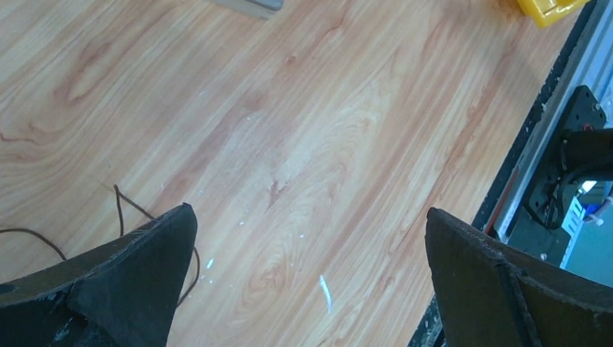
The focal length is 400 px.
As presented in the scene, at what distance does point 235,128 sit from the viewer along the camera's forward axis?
317 millimetres

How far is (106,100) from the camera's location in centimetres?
27.5

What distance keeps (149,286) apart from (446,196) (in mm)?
363

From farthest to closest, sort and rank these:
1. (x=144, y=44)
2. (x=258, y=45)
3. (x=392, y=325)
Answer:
(x=392, y=325) → (x=258, y=45) → (x=144, y=44)

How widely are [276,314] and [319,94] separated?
188 mm

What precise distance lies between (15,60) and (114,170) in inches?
3.52

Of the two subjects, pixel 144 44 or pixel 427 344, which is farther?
pixel 427 344

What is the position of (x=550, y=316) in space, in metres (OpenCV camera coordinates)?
(0.044, 0.026, 0.072)

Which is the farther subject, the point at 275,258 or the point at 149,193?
the point at 275,258

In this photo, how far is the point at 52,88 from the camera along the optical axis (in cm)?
26.1

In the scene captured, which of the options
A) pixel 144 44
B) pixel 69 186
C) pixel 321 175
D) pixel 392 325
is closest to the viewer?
pixel 69 186

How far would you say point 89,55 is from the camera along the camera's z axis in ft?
0.888

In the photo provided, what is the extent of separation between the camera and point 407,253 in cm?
39.4

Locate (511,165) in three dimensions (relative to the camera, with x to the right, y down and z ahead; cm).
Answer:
(24.2, -1.0, 47.0)

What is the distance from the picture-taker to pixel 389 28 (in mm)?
388

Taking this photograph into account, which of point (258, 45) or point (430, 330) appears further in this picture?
point (430, 330)

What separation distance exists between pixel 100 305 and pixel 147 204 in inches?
8.49

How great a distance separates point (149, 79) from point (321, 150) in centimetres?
14.8

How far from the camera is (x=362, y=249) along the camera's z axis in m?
0.370

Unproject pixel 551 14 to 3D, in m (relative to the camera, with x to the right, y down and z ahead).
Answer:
(0.275, -0.178, 0.442)

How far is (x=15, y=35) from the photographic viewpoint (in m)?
0.252

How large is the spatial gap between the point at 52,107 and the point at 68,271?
0.715 feet

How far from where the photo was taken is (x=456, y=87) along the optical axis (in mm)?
428
